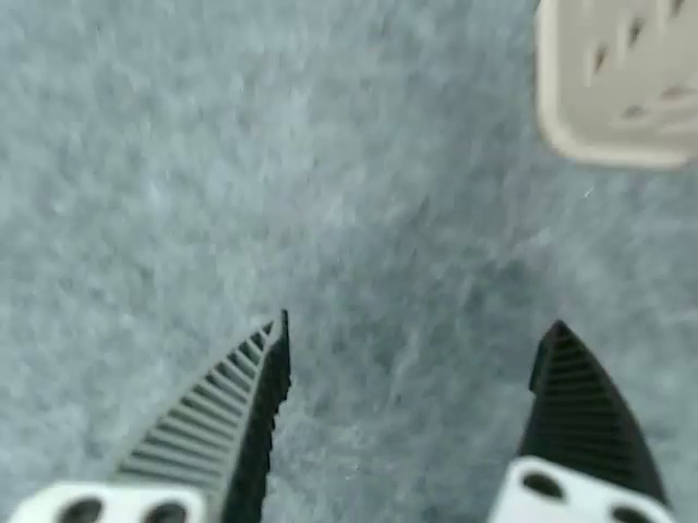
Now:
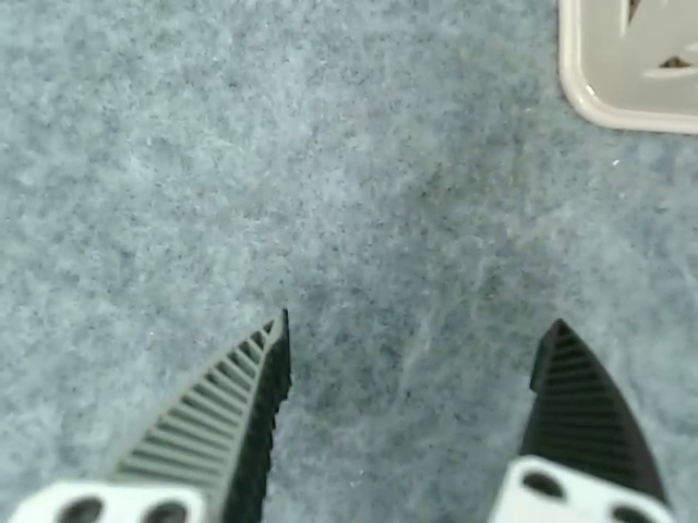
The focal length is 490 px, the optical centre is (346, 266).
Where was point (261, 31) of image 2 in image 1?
[268, 77]
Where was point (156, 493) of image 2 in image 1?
on the gripper
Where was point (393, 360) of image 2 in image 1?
[385, 368]
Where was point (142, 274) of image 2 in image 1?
[160, 290]
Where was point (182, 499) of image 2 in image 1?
on the gripper
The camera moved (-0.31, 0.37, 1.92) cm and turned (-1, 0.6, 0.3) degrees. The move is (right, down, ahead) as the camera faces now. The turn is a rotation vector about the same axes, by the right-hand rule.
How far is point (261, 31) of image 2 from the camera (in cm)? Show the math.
In image 1: (268, 77)
Lens distortion: small
With the camera's turn undone = (268, 77) rotated by (1, -0.6, -0.3) degrees = (261, 67)
Shift in y = 67 − 31 = 36 px
Pixels from centre = 67 − 266 = -199 px
Depth = (focal length × move down − pixels from centre × move ahead) ÷ shift = (490 × 0.37 − (-199) × 1.92) ÷ 36 = (181.3 − (-382.08)) ÷ 36 = 563.38 ÷ 36 = 15.6 cm
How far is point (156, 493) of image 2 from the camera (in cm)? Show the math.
In image 1: it moves with the camera, so can't triangulate
Estimated depth ≈ 7.6 cm
